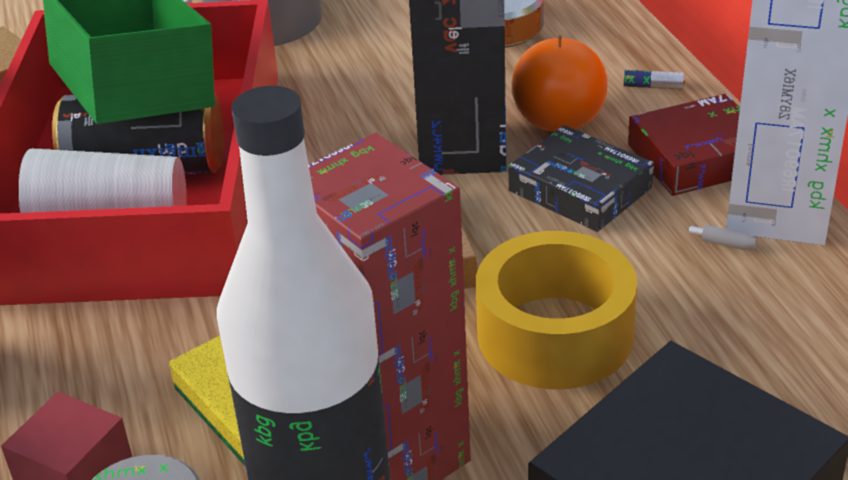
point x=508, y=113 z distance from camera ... 111 cm.
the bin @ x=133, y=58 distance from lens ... 96 cm.
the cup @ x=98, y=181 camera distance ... 95 cm.
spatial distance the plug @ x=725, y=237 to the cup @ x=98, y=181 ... 45 cm.
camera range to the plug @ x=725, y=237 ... 95 cm.
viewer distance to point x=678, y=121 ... 104 cm.
